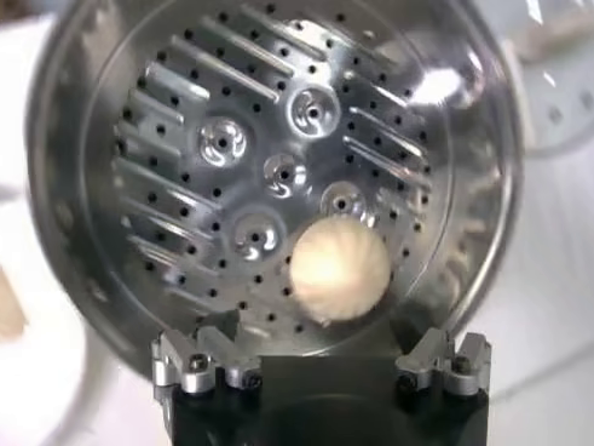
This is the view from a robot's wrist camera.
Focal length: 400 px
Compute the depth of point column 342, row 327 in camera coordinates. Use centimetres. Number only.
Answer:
31.6
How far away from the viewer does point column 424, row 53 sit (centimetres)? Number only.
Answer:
29.5
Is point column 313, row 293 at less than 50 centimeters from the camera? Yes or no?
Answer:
Yes.
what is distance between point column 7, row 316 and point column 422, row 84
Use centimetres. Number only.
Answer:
44.4
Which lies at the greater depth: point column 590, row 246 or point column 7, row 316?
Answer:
point column 590, row 246
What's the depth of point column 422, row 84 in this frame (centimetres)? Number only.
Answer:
31.0
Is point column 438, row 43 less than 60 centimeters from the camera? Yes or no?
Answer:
Yes.
